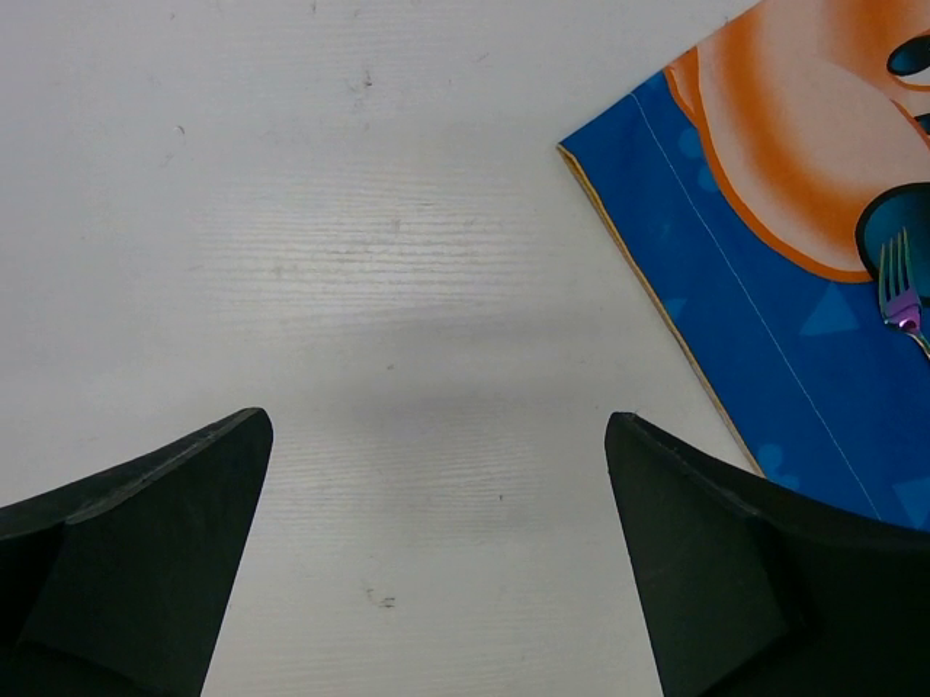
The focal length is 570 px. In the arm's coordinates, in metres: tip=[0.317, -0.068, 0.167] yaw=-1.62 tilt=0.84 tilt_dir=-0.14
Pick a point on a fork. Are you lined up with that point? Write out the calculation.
Fork: pixel (898, 298)
Where the gripper would land, going straight down: (421, 376)
Gap right in the picture ~ 0.262 m
Gap up in the picture ~ 0.044 m
Picture right, in the arm's axes = (cos(yaw), sin(yaw)) = (cos(-1.62), sin(-1.62)) = (-0.049, -0.999)
Picture up, in the arm's axes = (-sin(yaw), cos(yaw)) = (0.999, -0.049)
Move = gap right * picture right + gap up * picture up = 0.262 * (-0.049, -0.999) + 0.044 * (0.999, -0.049) = (0.031, -0.264) m
Goal = tip + move = (0.317, -0.068) + (0.031, -0.264) = (0.348, -0.332) m
Distance to move = sqrt(0.031**2 + (-0.264)**2) = 0.266 m
Lined up (within 0.02 m)? 0.266 >= 0.02, so no
